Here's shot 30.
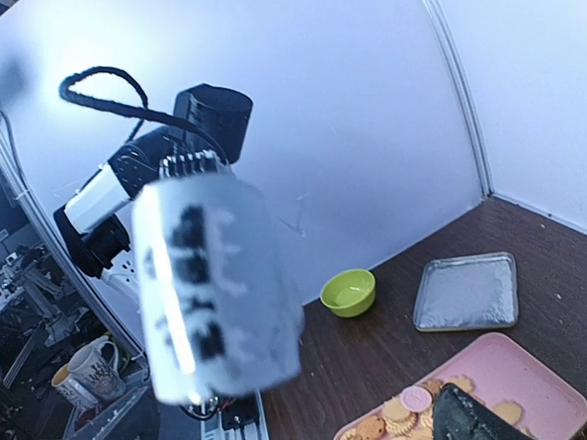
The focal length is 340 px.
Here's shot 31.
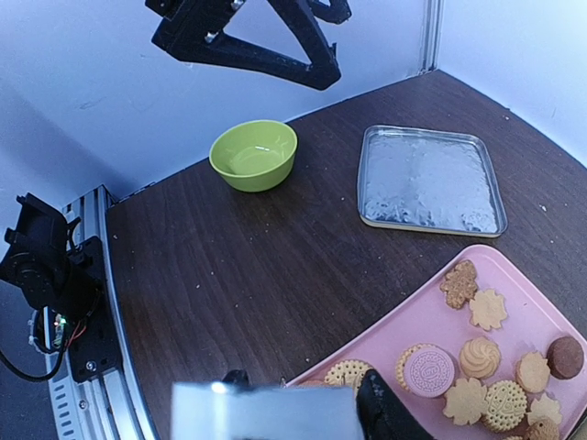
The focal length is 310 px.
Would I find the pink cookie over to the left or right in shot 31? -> right
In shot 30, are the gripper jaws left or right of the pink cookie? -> left
